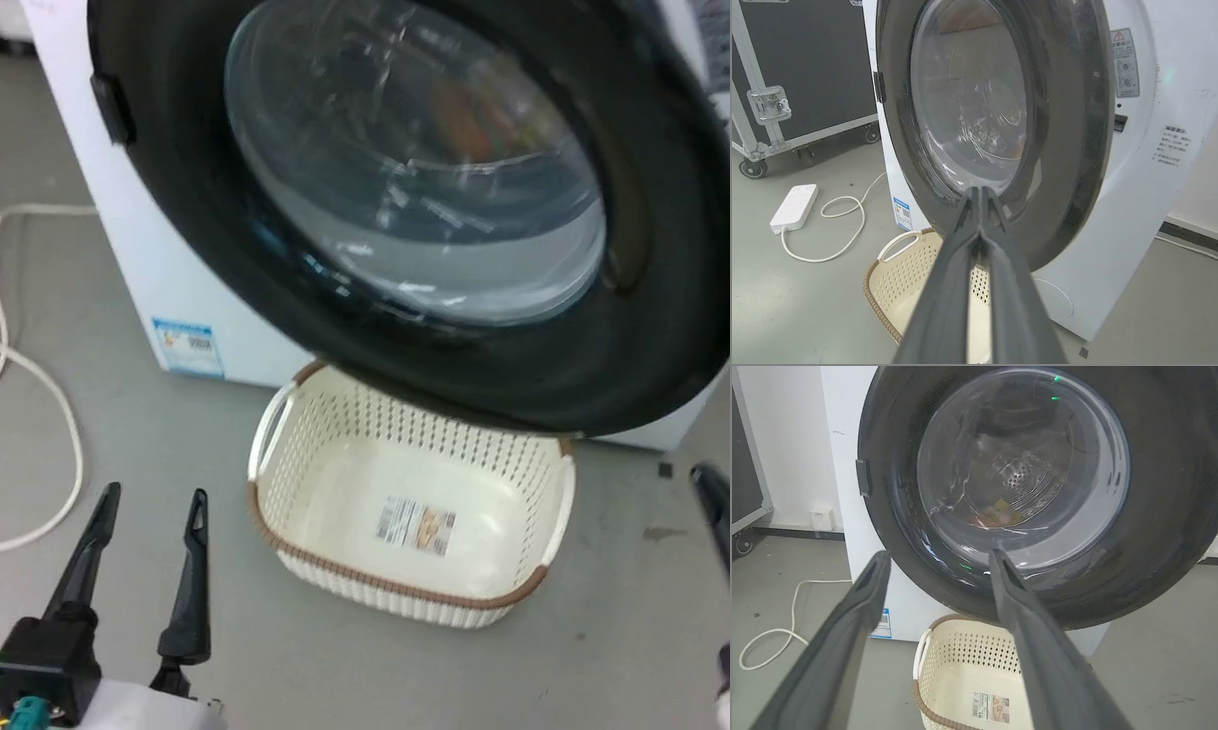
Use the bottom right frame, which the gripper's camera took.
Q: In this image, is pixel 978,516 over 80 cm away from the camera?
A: No.
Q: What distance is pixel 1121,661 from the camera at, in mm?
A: 715 mm.
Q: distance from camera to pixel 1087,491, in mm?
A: 461 mm.
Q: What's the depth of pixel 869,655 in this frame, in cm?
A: 61.9 cm.
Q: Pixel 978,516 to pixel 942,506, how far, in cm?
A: 7.7 cm.
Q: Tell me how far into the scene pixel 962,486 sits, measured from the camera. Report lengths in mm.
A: 477 mm.
